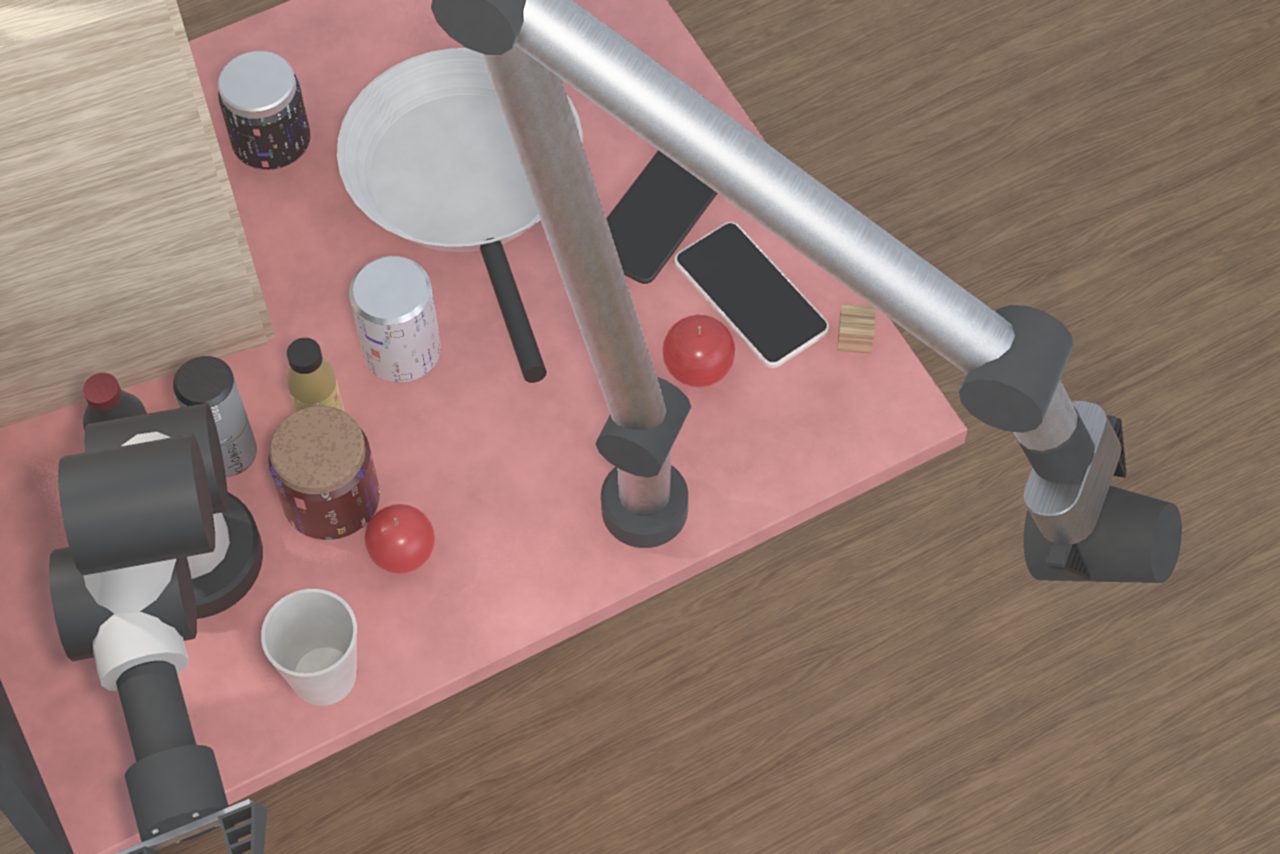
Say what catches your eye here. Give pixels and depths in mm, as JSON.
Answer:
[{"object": "can", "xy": [395, 318], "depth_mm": 1951}, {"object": "jar", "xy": [263, 110], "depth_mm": 2084}]

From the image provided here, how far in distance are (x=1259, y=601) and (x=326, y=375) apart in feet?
5.069

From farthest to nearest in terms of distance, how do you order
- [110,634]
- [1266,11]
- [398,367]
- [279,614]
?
[1266,11], [398,367], [279,614], [110,634]

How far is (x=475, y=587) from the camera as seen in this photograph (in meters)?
1.941

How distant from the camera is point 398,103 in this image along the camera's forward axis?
2.187m

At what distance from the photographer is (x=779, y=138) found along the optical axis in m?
3.344

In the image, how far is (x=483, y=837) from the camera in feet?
9.195

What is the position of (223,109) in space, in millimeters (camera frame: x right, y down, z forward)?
(-403, -307, 2106)

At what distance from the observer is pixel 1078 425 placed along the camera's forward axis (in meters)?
1.542

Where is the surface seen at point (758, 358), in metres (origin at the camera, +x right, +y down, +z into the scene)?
(0.112, -0.065, 2.053)

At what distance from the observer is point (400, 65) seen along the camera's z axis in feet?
7.129

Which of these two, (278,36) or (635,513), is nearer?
(635,513)

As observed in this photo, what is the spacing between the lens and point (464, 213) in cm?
213.4

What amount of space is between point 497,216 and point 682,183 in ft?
0.607

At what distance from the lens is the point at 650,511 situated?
192.8 centimetres

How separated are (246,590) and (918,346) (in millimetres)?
1463

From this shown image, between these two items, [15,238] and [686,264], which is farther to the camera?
[686,264]

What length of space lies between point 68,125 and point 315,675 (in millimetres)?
486
